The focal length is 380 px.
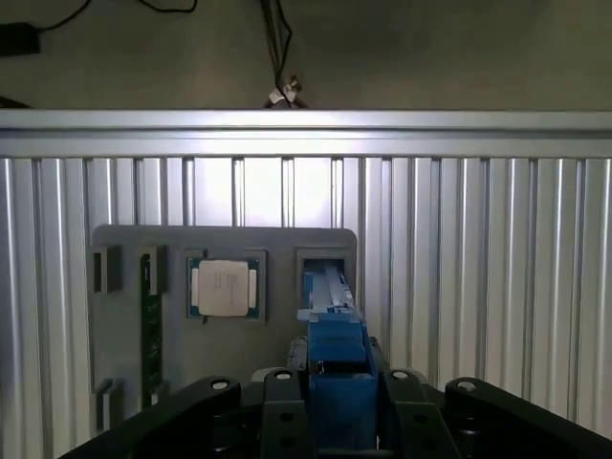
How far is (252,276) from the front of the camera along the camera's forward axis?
0.281m

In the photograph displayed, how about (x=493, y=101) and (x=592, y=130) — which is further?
(x=493, y=101)

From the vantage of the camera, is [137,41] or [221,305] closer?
[221,305]

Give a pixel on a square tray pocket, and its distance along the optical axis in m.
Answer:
[325,260], 0.271 m

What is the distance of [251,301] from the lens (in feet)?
0.925

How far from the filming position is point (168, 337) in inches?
11.62

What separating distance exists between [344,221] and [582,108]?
1.193 metres

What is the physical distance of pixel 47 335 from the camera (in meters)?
0.301

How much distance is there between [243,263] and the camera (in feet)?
0.919

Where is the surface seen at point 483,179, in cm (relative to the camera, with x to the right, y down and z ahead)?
(14.5, -4.5, 30.6)

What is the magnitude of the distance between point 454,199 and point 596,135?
5.05 inches

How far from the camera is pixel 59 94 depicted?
1085mm

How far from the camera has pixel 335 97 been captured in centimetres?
108.9

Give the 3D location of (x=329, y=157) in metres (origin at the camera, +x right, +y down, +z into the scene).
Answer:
(0.019, -0.061, 0.300)

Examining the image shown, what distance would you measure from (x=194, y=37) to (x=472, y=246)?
107.1 centimetres

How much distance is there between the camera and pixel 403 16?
3.552 ft

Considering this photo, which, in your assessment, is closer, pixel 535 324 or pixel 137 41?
pixel 535 324

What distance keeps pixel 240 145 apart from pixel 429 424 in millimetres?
254
